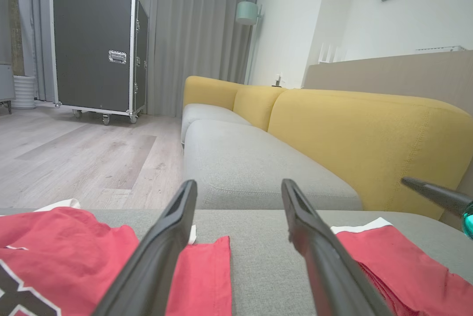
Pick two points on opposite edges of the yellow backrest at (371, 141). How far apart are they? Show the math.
Actual size ≈ 43.0 cm
Edge pixels: (363, 205), (377, 94)
Apparent size = √((377 − 363)² + (205 − 94)²) = 112 px
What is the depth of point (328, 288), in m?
0.061
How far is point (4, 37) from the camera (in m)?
2.096
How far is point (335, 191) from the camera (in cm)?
70.8
